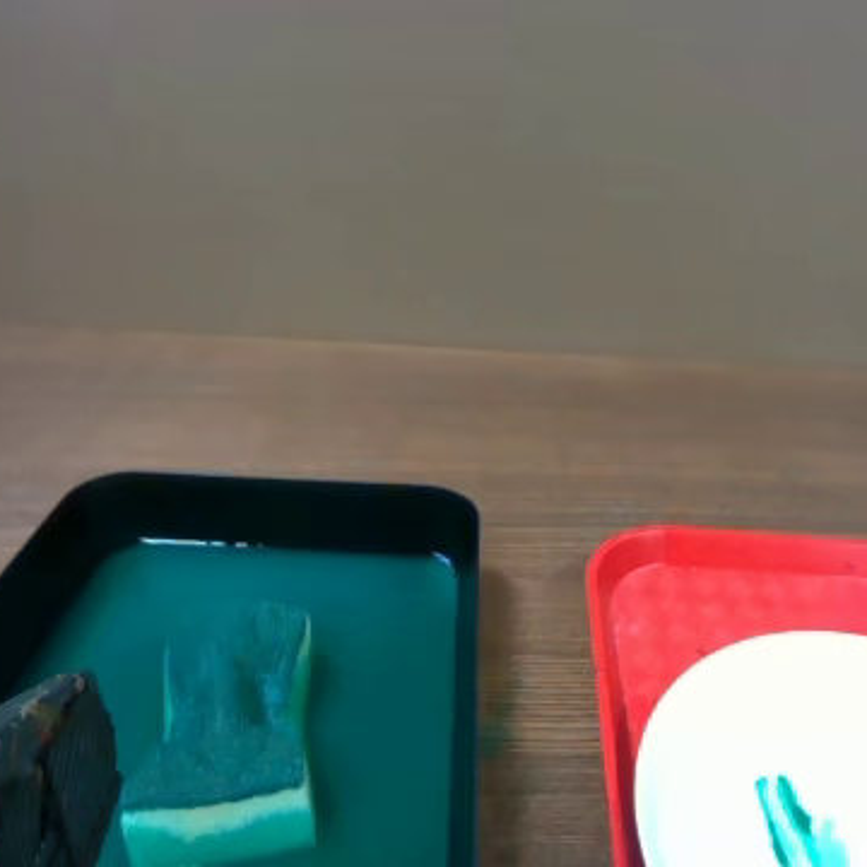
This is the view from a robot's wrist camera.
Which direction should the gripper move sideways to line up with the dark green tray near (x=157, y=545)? Left.
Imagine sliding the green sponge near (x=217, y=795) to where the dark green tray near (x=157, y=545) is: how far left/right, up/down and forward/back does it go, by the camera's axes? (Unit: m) 0.080 meters to the left / 0.057 meters up / 0.139 meters forward.
